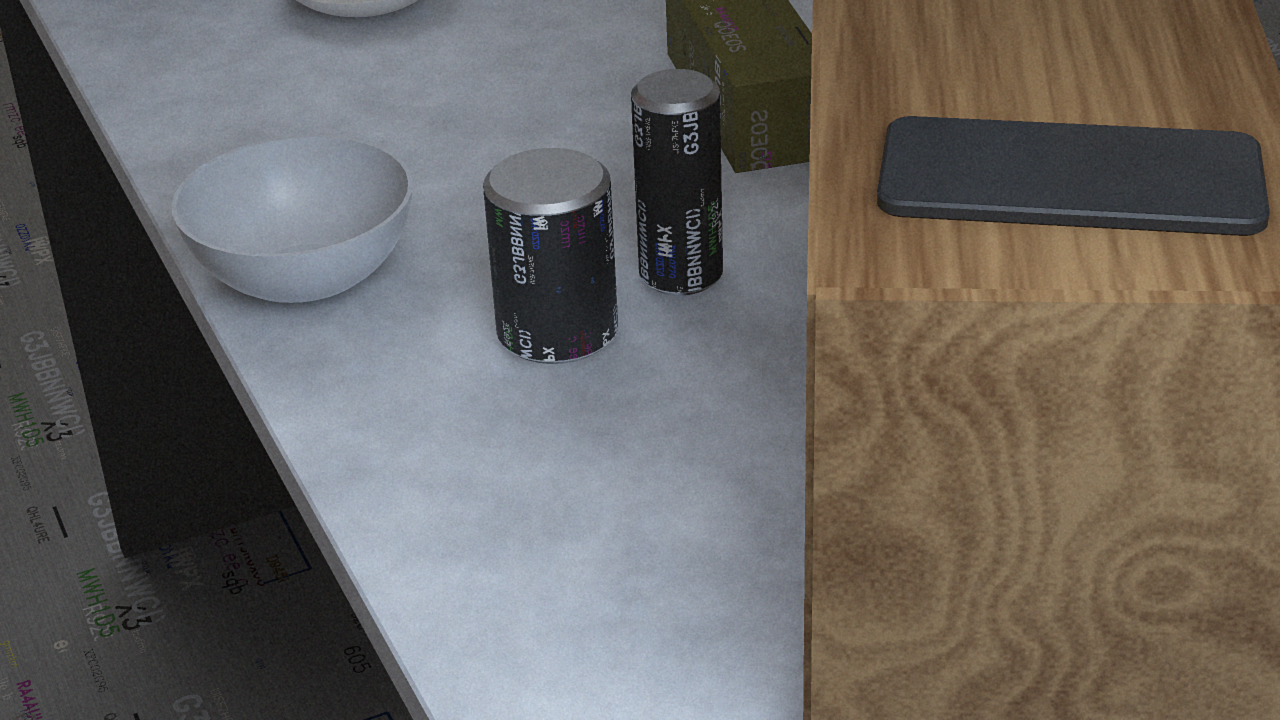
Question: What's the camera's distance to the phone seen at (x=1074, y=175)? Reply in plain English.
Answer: 0.89 m.

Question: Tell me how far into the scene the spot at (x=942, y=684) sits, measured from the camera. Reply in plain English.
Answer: Maybe 0.94 m.

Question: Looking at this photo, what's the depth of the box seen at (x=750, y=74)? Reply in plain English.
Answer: 1.41 m from the camera.

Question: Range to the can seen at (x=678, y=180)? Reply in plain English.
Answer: Looks like 1.26 m.

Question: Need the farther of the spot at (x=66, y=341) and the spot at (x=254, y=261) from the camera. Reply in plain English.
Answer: It would be the spot at (x=66, y=341).

